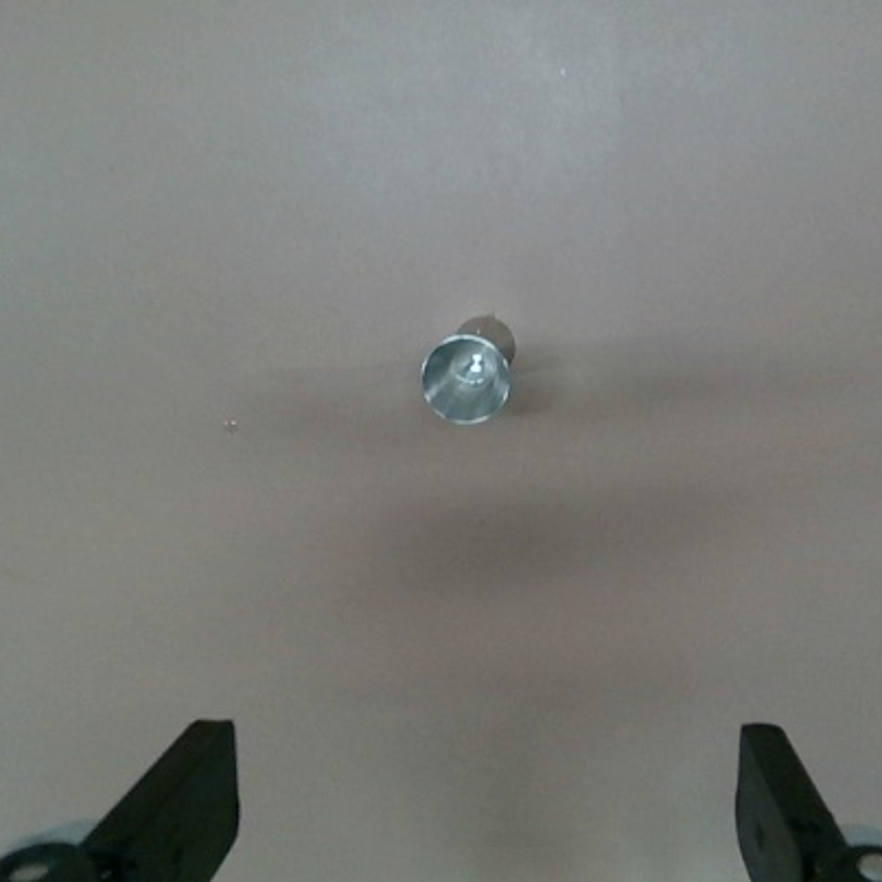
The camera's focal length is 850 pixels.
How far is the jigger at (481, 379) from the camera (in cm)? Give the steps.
Physical size ≈ 4.6 cm
Edge pixels: (444, 342), (504, 402)
Apparent size = √((504 − 444)² + (402 − 342)²) = 85 px
Distance from the camera = focal length × physical size ÷ apparent size = 850 × 4.6 ÷ 85 = 46.0 cm
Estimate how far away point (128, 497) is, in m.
0.587
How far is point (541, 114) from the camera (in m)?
0.531
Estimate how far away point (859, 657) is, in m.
0.619
